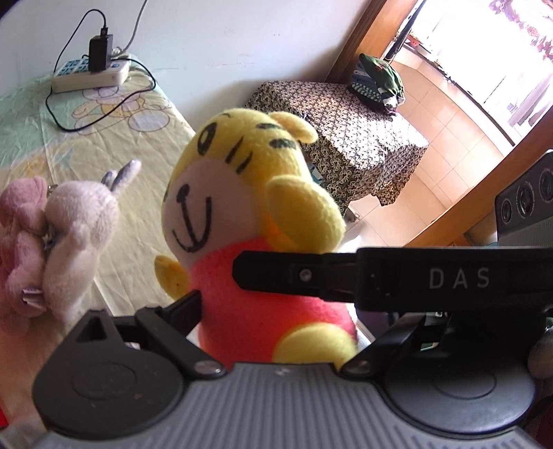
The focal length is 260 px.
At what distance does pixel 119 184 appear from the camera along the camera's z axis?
0.685ft

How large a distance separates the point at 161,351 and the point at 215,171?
0.289 ft

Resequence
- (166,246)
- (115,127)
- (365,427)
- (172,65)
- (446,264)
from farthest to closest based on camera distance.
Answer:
(172,65)
(115,127)
(166,246)
(446,264)
(365,427)

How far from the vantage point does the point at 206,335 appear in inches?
4.49

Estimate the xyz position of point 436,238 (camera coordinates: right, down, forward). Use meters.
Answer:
(0.799, 0.049, 1.195)

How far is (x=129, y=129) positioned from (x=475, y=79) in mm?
2357

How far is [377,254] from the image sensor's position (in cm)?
7.0

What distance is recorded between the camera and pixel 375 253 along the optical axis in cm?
7.0

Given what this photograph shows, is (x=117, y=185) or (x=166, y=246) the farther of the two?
(x=166, y=246)

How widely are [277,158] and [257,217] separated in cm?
3.0

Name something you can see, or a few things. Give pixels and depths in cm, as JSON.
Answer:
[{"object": "yellow tiger plush", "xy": [241, 193], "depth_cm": 12.0}, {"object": "patterned-cloth table", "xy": [356, 128], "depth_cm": 83.6}, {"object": "pale pink plush", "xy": [74, 259], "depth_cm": 14.8}, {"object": "power strip", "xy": [90, 76], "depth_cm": 29.8}]

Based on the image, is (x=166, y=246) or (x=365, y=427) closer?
(x=365, y=427)

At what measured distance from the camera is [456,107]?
165.6 centimetres

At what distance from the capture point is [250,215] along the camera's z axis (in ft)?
0.392

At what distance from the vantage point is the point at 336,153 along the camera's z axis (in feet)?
2.324

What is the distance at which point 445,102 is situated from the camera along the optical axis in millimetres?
1701

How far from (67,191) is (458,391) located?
10.24 inches

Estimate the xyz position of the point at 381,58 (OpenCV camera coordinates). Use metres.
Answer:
(0.533, -0.945, 1.118)
